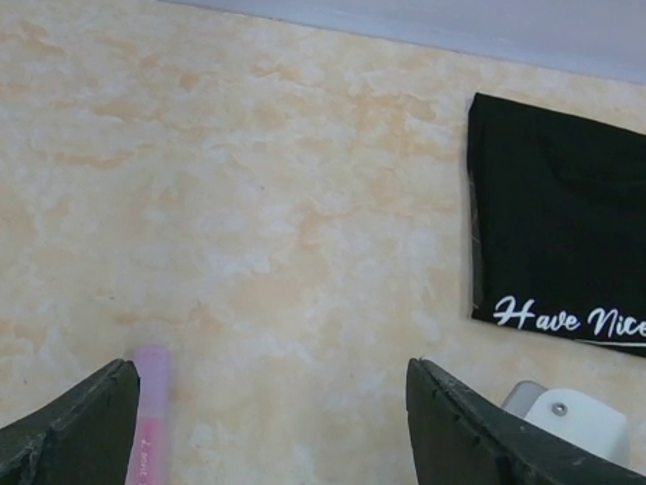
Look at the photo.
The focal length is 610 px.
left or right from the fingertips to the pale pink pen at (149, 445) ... left
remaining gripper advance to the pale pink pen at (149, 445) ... 84 mm
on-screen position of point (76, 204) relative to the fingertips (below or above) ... above
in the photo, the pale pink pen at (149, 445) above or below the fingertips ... below
